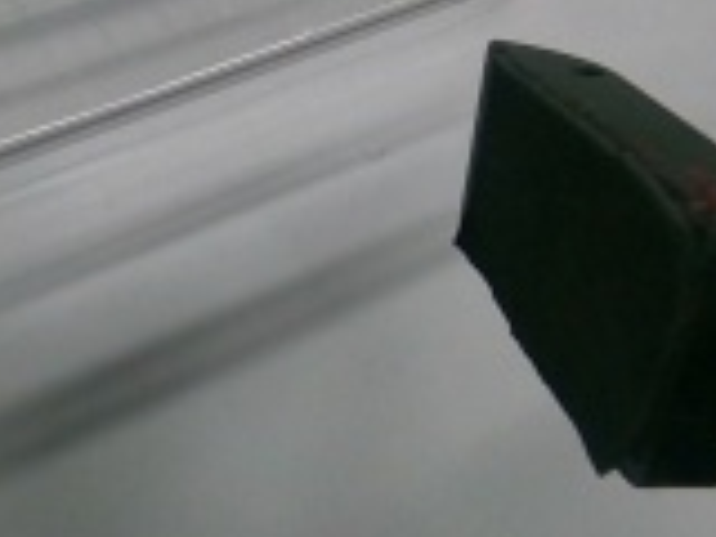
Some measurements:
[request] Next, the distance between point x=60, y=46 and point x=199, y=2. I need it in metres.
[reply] 0.03 m.
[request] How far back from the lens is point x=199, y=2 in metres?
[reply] 0.16 m.
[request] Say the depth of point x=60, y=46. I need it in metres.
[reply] 0.15 m.
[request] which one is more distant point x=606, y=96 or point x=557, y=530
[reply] Point x=557, y=530.
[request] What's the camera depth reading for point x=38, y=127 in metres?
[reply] 0.14 m.
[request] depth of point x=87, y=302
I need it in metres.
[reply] 0.13 m.
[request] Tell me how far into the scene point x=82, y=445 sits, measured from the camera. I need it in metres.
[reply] 0.12 m.
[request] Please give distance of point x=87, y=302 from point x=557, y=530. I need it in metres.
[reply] 0.07 m.
